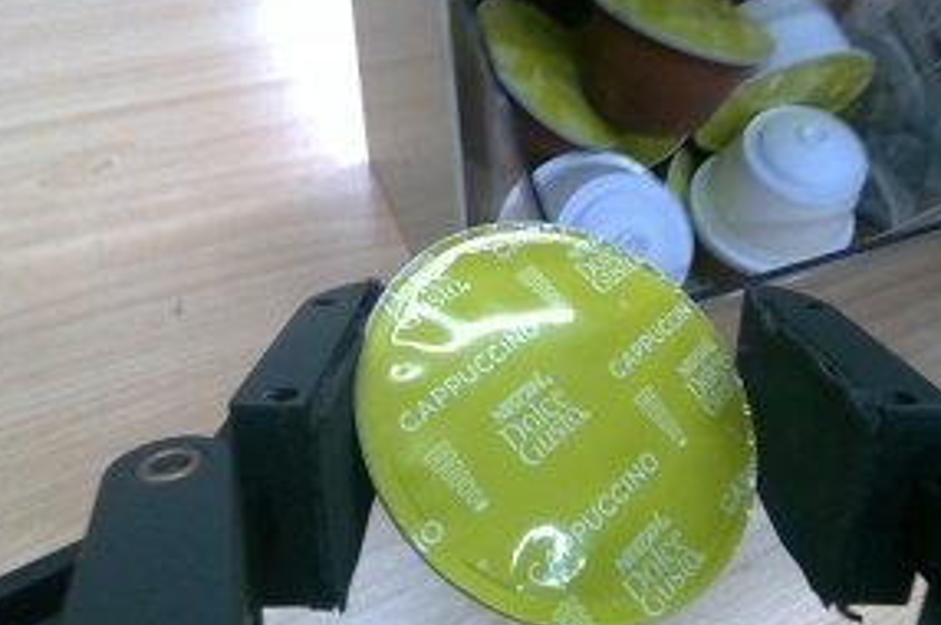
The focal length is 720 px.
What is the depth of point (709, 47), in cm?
17.7
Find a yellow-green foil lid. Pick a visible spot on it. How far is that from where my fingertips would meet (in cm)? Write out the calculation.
Where the fingertips would meet: pixel (548, 318), depth ≈ 10.8 cm
Yellow-green foil lid: pixel (557, 429), depth ≈ 7.8 cm
Ahead = object depth - fingertip depth = 7.8 - 10.8 = -3.0 cm
Right of the fingertips ≈ 0.0 cm
Down from the fingertips ≈ 1.3 cm
Straight-line distance = √(ahead² + right² + down²) = √((-3.0)² + 0.0² + 1.3²) = 3.3 cm
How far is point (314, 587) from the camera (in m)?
0.076
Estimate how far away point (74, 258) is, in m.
0.256
